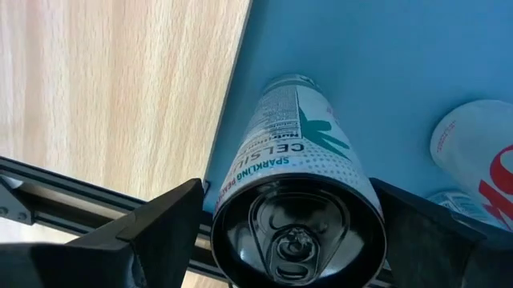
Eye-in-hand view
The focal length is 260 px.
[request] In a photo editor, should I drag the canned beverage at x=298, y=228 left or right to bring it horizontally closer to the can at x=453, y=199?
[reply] Right.
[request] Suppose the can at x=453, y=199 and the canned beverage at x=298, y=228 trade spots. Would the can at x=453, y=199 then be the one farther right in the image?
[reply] No.
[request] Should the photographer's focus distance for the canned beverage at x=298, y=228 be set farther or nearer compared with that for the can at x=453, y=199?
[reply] Nearer.
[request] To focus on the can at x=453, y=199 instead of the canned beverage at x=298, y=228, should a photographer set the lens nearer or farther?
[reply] Farther.
